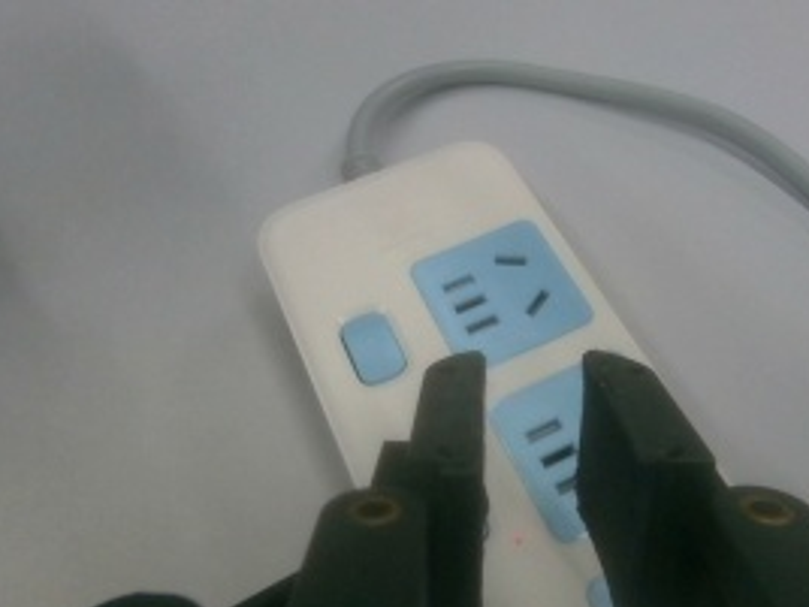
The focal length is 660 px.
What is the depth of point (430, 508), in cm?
7.4
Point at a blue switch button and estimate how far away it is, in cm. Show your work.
Location: (375, 354)
Edges: (352, 357), (396, 338)
Size in pixels = sqrt((396 - 352)^2 + (357 - 338)^2) = 48 px
Actual size ≈ 1.1 cm
Distance = focal length * actual size / size in pixels = 660 * 1.1 / 48 = 15.1 cm
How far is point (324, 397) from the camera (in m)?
0.146
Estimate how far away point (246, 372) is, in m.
0.180
